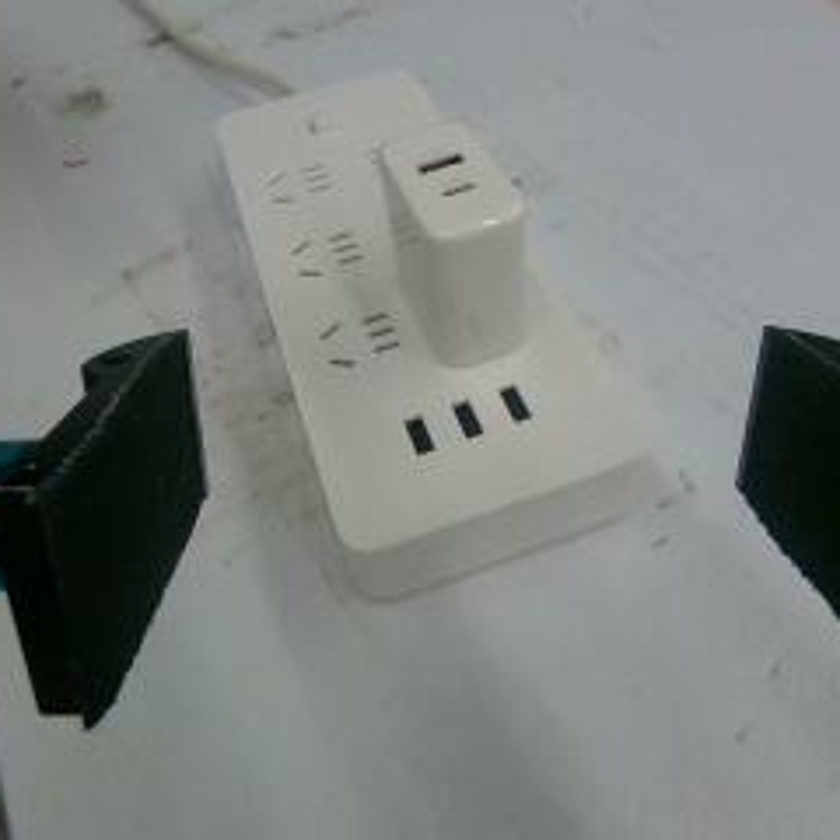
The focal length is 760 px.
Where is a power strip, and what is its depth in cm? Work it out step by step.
Location: (442, 404)
Opposite edges: (287, 363), (542, 287)
Size in the image = √((542 − 287)² + (363 − 287)²) = 266 px
True size ≈ 8.1 cm
Depth = focal length × true size ÷ size in the image = 760 × 8.1 ÷ 266 = 23.1 cm
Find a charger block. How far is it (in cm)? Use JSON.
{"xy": [460, 239], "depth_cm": 18.3}
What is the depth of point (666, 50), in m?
0.36
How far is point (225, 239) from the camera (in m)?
0.31
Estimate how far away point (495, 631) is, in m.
0.20
